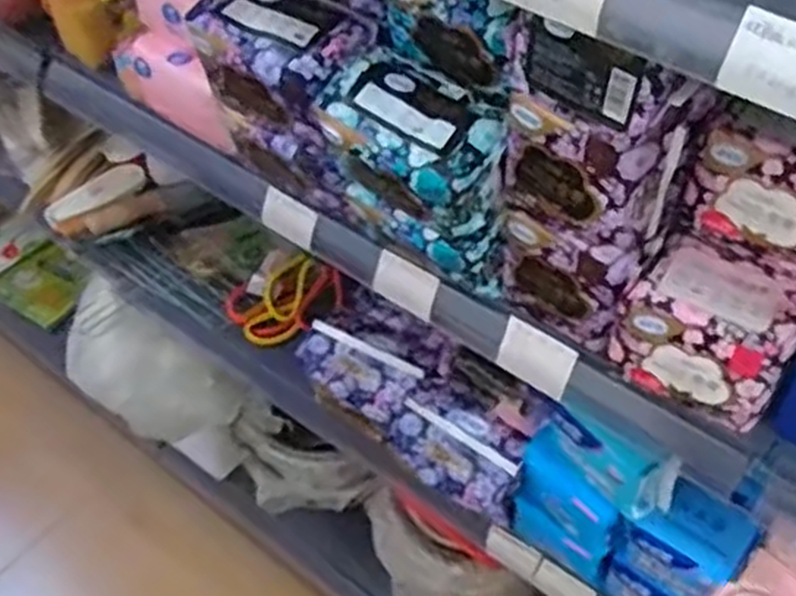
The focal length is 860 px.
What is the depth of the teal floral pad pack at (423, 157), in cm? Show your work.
Edge pixels: (355, 58), (498, 298)
Real size: about 22.9 cm
Apparent size = sqrt((498 - 355)^2 + (298 - 58)^2) = 279 px
Depth = focal length * real size / apparent size = 860 * 22.9 / 279 = 70.6 cm
